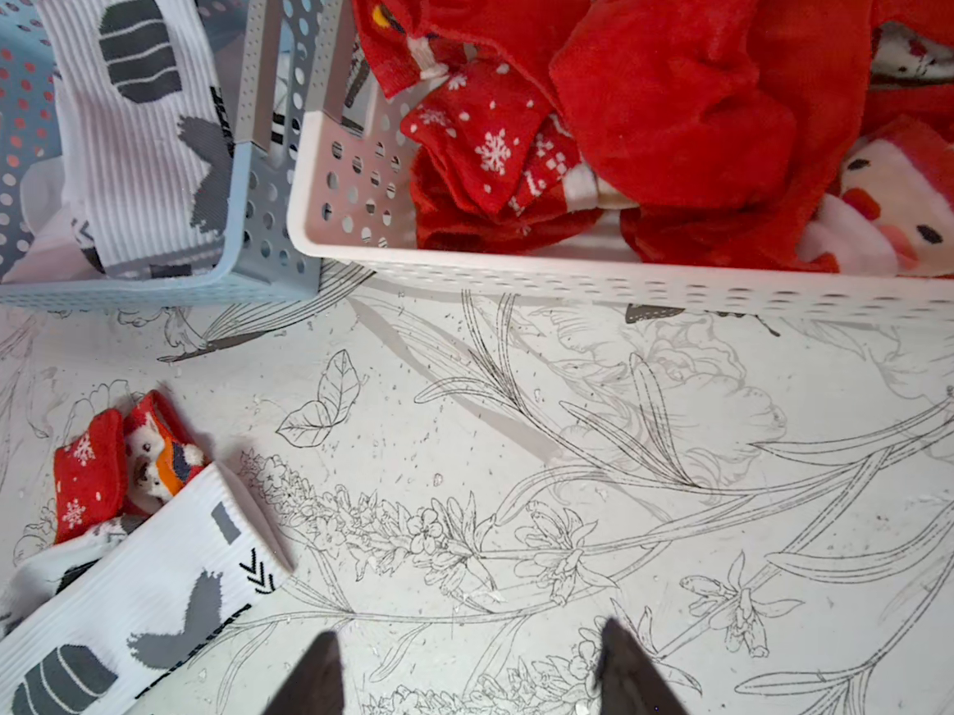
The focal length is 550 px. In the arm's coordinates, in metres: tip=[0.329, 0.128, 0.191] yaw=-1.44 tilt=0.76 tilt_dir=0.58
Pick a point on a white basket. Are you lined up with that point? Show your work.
White basket: pixel (718, 285)
Spot straight below the gripper: (619, 544)
Offset right in the image ≈ 0.047 m
Offset up in the image ≈ 0.089 m
Image right, in the arm's axes = (cos(yaw), sin(yaw)) = (cos(-1.44), sin(-1.44)) = (0.130, -0.991)
Image up, in the arm's axes = (-sin(yaw), cos(yaw)) = (0.991, 0.130)
Move = offset right × image right + offset up × image up = 0.047 × (0.130, -0.991) + 0.089 × (0.991, 0.130) = (0.094, -0.035) m
New position = tip + move = (0.329, 0.128) + (0.094, -0.035) = (0.423, 0.093) m
Length of the move = √(0.094² + (-0.035)²) = 0.100 m
Lined up (within 0.02 m)? 0.100 ≥ 0.02, so no
